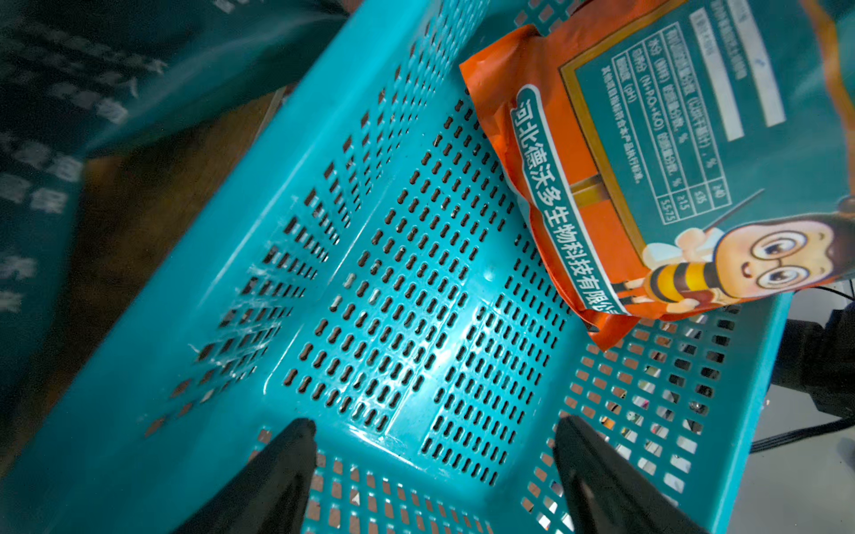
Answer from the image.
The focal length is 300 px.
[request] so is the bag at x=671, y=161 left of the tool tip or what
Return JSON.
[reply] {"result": false}
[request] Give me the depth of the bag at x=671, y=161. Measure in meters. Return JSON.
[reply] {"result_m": 0.13}
